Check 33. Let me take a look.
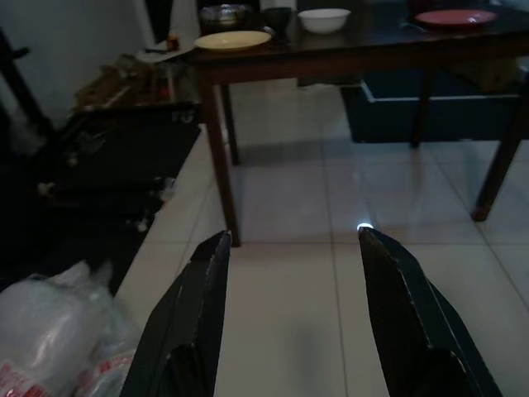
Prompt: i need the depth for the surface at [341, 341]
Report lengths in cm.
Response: 89.6 centimeters

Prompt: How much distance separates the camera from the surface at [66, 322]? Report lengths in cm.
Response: 85.6 centimeters

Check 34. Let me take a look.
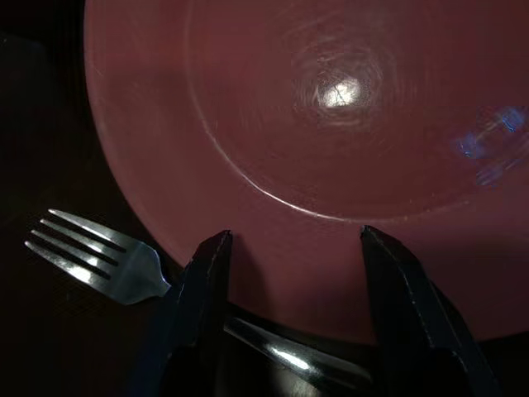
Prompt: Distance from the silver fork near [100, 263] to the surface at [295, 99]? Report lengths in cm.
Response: 10.3 centimeters

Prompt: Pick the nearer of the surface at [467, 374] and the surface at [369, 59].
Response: the surface at [467, 374]

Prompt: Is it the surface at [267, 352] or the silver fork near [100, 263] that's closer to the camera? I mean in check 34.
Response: the surface at [267, 352]

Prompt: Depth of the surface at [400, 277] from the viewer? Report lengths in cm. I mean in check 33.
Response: 8.1 centimeters

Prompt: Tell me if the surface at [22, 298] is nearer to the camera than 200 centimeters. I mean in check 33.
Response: yes

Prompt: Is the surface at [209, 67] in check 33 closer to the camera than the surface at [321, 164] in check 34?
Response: no

